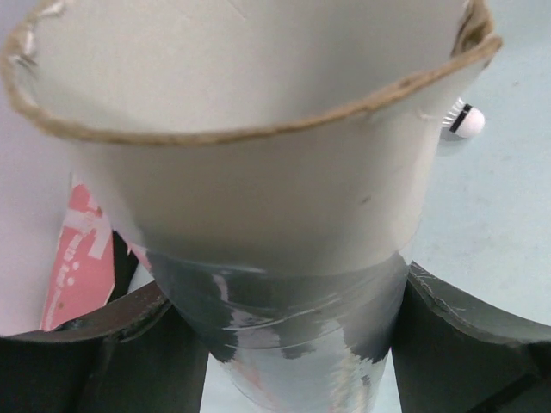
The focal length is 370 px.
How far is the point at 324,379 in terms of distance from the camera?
101 millimetres

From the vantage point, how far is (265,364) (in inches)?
3.78

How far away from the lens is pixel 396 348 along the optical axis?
4.39 inches

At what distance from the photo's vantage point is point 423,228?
33.2cm

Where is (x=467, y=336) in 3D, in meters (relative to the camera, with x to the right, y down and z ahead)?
(0.034, 0.023, 0.063)

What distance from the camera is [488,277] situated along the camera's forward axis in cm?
30.0

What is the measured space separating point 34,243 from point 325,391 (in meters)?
0.62

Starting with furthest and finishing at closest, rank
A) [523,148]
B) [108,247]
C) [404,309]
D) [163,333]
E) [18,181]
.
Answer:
[18,181]
[108,247]
[523,148]
[404,309]
[163,333]

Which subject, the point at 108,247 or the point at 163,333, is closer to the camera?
the point at 163,333

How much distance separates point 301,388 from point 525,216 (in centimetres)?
27.7

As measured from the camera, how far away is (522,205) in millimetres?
292

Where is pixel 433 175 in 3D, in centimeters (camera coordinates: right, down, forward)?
(14.7, -2.9, 33.1)

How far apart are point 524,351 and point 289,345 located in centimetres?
5.3

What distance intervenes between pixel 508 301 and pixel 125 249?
1.506 feet

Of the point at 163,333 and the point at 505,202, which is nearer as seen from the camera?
the point at 163,333

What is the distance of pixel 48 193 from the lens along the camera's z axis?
61.9 centimetres

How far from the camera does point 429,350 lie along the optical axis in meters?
0.08
